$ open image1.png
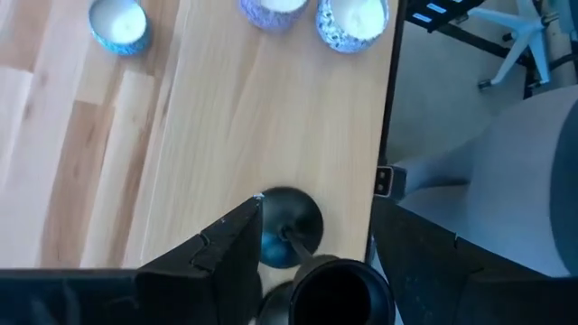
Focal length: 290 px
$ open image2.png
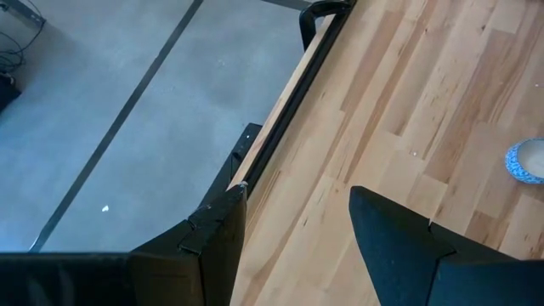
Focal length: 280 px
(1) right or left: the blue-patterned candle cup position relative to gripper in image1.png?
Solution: left
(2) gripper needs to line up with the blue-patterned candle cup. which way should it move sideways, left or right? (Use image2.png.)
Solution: right
